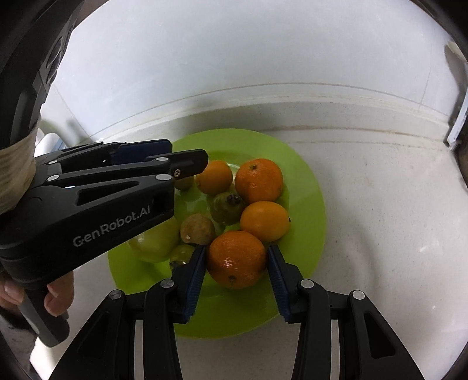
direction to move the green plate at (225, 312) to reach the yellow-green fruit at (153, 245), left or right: left
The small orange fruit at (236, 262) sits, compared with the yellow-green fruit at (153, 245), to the right in the photo.
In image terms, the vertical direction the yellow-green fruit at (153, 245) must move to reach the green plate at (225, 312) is down.
